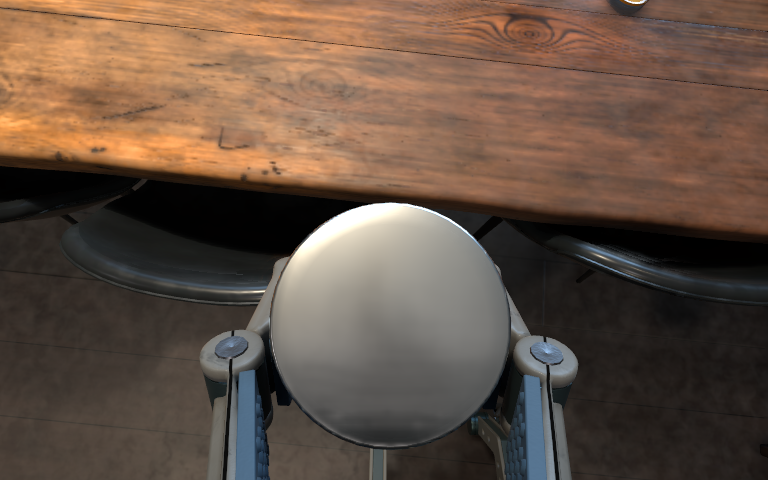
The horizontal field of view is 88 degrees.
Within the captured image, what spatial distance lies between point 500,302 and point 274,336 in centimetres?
5.2

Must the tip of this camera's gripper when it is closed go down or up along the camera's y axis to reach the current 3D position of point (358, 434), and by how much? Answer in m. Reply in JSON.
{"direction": "down", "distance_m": 0.019}

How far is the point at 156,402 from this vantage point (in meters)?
1.142

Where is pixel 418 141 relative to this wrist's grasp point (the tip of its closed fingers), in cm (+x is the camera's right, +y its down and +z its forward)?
(4.1, -14.4, 35.6)

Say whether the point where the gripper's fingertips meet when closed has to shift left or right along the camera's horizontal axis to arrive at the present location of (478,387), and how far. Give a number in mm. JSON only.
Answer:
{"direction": "right", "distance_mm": 20}

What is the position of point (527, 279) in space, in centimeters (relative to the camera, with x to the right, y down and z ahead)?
(44.2, 12.2, 123.1)

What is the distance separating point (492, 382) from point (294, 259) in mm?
53

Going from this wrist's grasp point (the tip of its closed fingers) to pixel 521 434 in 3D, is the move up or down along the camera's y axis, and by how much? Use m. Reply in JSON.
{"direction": "down", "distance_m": 0.017}

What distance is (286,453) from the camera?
1.128m

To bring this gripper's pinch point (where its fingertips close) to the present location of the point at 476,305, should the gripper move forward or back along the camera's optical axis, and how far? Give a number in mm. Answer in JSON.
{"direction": "back", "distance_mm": 42}

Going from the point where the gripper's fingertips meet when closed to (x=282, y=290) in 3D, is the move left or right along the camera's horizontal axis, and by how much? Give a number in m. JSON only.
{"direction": "left", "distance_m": 0.024}

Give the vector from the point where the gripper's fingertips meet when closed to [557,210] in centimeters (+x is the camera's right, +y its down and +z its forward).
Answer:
(20.8, -5.8, 34.7)

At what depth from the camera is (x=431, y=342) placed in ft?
0.298

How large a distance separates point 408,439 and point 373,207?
0.053 m

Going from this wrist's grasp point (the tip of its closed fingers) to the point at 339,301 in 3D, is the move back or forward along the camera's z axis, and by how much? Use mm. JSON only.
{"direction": "back", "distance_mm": 43}

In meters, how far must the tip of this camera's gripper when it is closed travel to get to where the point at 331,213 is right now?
0.646

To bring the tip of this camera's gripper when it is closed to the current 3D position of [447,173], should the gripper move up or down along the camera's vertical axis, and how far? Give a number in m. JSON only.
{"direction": "up", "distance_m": 0.104}

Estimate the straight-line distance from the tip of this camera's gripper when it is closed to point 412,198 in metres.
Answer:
0.361

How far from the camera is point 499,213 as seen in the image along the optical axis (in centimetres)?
50.9

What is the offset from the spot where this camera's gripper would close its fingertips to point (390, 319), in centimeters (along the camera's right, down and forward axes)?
(0.0, -0.5, -4.3)
